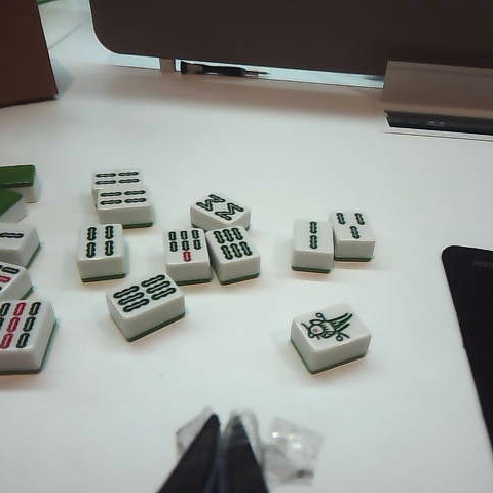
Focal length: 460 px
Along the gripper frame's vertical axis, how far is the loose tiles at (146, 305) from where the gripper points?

10.3 cm down

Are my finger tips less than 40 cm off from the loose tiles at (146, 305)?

yep

